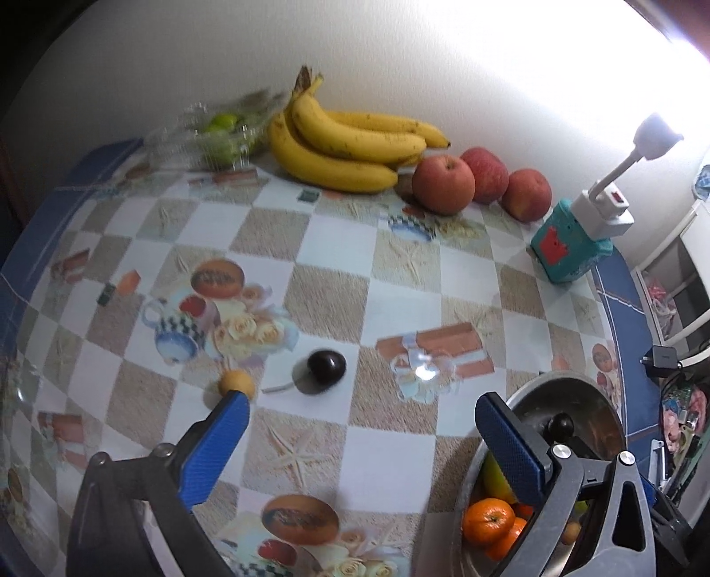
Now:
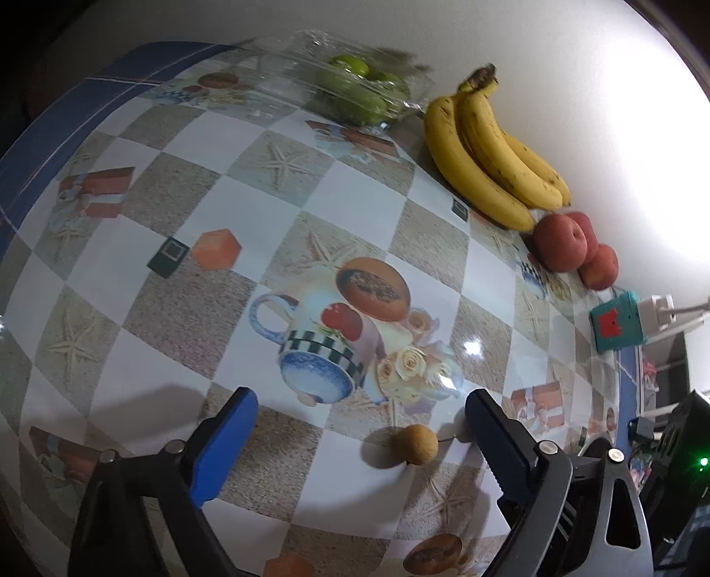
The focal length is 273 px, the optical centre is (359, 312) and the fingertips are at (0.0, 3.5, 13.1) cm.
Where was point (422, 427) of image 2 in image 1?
[233, 370]
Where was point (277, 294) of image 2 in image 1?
[156, 299]
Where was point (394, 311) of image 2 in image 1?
[230, 291]
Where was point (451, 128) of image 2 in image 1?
[285, 135]
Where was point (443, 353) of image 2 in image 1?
[275, 314]
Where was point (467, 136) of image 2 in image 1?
[300, 134]
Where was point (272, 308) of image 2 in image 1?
[153, 308]
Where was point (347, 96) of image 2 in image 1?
[208, 151]
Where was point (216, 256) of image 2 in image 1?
[128, 286]
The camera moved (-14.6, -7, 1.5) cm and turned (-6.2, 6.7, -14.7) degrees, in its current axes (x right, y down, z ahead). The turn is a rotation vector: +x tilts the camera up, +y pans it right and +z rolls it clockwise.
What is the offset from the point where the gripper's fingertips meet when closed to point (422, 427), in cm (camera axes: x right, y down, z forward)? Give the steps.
In image 1: (233, 370)
Lens distortion: too large to triangulate
Depth by eye ≈ 14.3 cm
Right of the camera ≈ 3.6 cm
Down from the camera ≈ 6.6 cm
From the fingertips = (right, down, depth) − fingertips = (3.6, 6.6, 14.3) − (0.0, 3.5, 13.1) = (3.6, 3.1, 1.2) cm
Between the fingers? no
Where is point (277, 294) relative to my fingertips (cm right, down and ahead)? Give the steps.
In image 1: (156, 299)
Lens distortion: too large to triangulate
Depth by eye ≈ 15.4 cm
Right of the camera ≈ -4.8 cm
Down from the camera ≈ -1.1 cm
From the fingertips = (right, down, depth) − fingertips = (-4.8, -1.1, 15.4) − (0.0, 3.5, 13.1) = (-4.8, -4.6, 2.3) cm
Between the fingers? no
